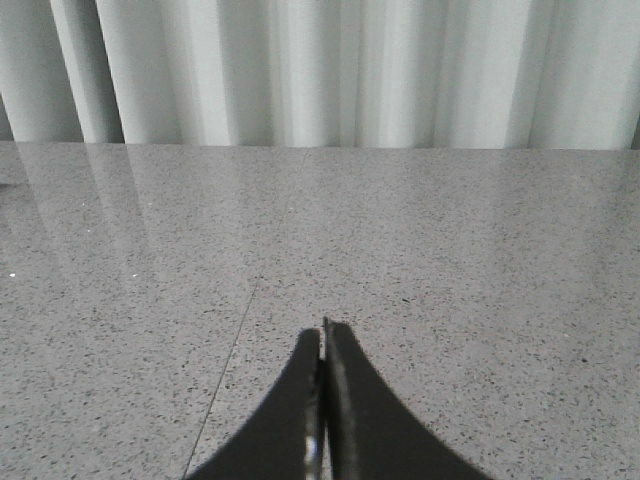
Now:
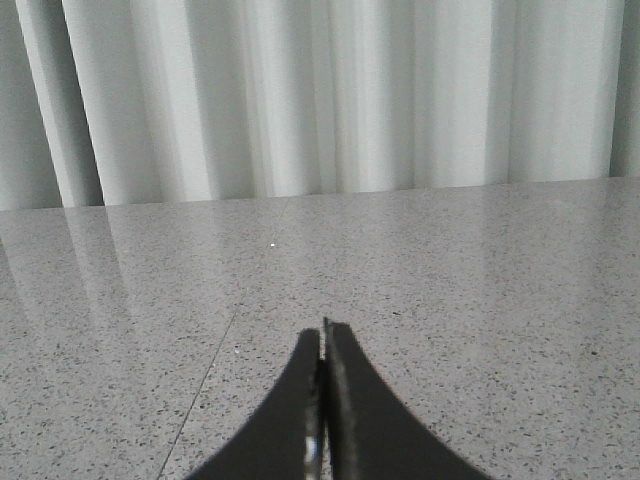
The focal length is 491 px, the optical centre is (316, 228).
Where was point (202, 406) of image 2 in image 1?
[227, 386]
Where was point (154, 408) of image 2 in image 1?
[185, 385]
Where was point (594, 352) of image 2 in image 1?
[584, 359]
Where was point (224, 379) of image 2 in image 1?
[246, 359]
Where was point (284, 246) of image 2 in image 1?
[302, 211]
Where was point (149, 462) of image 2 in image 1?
[183, 440]
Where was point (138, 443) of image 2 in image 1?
[172, 420]
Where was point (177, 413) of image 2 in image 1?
[206, 392]
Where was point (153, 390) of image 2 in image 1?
[183, 366]
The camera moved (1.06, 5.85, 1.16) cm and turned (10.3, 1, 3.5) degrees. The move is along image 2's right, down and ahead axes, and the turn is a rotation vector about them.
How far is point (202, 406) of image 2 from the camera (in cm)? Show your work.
Match in image 1: (227, 386)
Lens distortion: small
With the camera's turn undone = (227, 386) rotated by (-10.3, -1, -3.5) degrees = (224, 497)
Disparity in y = 497 − 406 = 91 px
Pixels from centre = 497 − 228 = 269 px
Depth = (focal length × move down − pixels from centre × move ahead) ÷ disparity = (491 × 5.85 − 269 × 1.16) ÷ 91 = (2872.35 − 312.04) ÷ 91 = 2560.31 ÷ 91 = 28.1 cm
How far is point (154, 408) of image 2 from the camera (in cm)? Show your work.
Match in image 1: (185, 385)
Lens distortion: small
With the camera's turn undone = (185, 385) rotated by (-10.3, -1, -3.5) degrees = (178, 499)
Disparity in y = 499 − 408 = 91 px
Pixels from centre = 499 − 228 = 271 px
Depth = (focal length × move down − pixels from centre × move ahead) ÷ disparity = (491 × 5.85 − 271 × 1.16) ÷ 91 = (2872.35 − 314.36) ÷ 91 = 2557.99 ÷ 91 = 28.1 cm
